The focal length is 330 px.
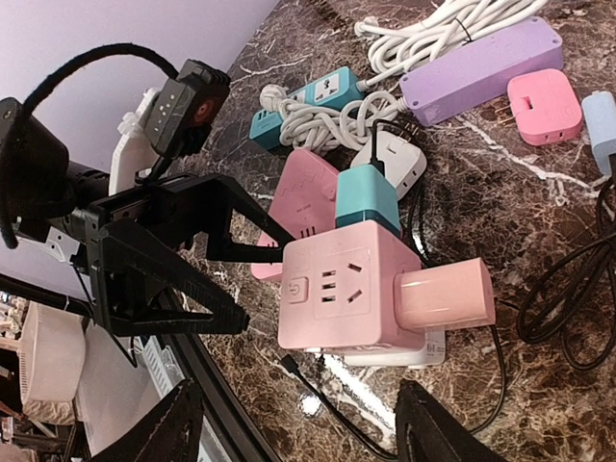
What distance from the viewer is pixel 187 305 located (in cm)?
44.3

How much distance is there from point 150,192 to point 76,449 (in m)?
0.819

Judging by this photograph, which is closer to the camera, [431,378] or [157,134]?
[157,134]

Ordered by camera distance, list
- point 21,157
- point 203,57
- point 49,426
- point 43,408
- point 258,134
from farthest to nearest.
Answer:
point 49,426, point 43,408, point 203,57, point 258,134, point 21,157

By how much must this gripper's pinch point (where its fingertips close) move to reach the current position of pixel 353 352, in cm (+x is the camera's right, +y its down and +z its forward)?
(2.8, 1.1, 6.9)

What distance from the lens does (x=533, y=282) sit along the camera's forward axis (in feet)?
0.606

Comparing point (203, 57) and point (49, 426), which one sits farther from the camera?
point (49, 426)

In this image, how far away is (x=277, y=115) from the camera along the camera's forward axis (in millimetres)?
395

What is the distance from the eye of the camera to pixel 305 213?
299 mm

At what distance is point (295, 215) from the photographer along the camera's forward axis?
0.307 metres

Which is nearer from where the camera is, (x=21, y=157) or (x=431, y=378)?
(x=21, y=157)

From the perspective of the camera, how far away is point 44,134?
158 millimetres

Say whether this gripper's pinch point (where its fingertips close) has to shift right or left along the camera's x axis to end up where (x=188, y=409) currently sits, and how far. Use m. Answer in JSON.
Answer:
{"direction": "left", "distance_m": 0.032}

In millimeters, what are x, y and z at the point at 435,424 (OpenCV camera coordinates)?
(33, 46, 65)

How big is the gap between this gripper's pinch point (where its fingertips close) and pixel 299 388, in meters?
0.205

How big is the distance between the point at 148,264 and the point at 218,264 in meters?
0.286

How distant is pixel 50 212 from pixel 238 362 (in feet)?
0.803

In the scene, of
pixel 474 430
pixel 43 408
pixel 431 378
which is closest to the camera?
pixel 474 430

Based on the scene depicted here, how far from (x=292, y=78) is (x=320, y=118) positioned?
195 millimetres

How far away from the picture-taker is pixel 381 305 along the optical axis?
13.6 cm

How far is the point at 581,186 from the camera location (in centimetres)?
17.7

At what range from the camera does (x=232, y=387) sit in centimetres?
33.1

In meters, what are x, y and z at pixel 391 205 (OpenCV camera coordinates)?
(0.055, -0.016, 0.192)

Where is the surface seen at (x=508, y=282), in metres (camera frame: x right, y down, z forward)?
(0.146, 0.035, 0.197)

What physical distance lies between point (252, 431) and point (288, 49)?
57.2cm

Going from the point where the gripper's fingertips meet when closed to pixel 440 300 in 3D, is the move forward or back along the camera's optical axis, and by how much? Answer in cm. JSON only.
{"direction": "forward", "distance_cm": 3.7}

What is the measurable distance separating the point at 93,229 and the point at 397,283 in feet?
0.516
